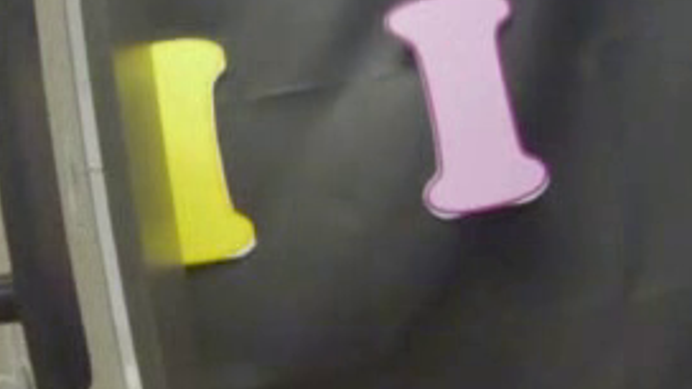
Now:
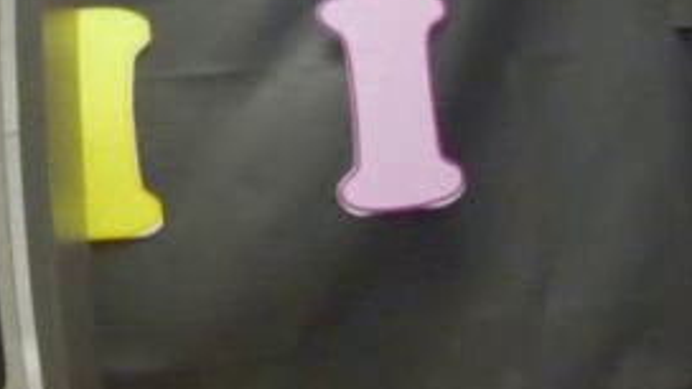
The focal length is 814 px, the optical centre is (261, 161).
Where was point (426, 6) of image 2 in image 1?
[490, 5]
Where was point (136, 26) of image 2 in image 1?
[210, 54]
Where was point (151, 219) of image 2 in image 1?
[243, 240]
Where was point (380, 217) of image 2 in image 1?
[467, 218]
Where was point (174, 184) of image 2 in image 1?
[263, 204]
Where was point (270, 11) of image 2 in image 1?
[340, 26]
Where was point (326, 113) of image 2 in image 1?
[405, 120]
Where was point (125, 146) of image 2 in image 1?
[212, 171]
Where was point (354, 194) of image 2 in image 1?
[440, 197]
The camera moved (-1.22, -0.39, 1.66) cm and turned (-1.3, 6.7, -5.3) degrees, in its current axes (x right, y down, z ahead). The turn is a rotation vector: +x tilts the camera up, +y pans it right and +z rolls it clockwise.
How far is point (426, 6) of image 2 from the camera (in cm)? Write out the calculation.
Match in image 1: (490, 5)
Lens distortion: too large to triangulate
Estimated depth ≈ 100.7 cm
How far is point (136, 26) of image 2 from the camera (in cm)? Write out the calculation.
Match in image 1: (210, 54)
Lens distortion: too large to triangulate
Estimated depth ≈ 99.5 cm
